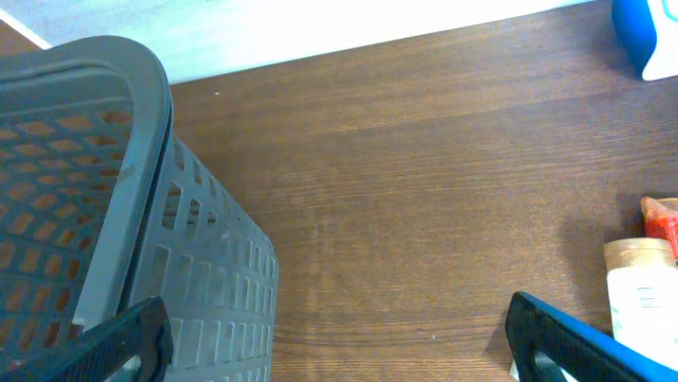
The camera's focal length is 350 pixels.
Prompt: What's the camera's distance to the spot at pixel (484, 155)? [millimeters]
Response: ~417 millimeters

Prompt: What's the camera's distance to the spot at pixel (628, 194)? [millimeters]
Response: ~361 millimeters

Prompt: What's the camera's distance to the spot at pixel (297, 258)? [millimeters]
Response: ~423 millimeters

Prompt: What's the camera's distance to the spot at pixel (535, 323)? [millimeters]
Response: ~79 millimeters

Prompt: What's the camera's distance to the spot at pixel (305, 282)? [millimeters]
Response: ~408 millimeters

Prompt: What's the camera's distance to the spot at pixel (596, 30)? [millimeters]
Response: ~447 millimeters

